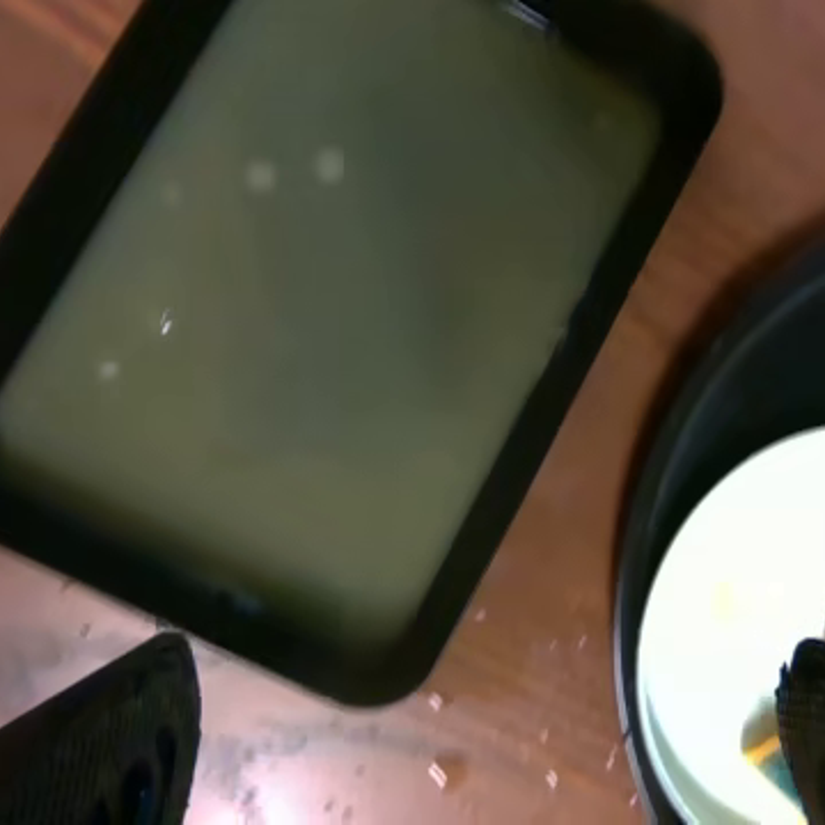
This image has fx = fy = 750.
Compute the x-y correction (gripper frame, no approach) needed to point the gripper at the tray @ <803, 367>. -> 5.2 inches right; 1.9 inches down
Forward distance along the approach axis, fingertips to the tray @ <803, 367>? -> 8.7 inches
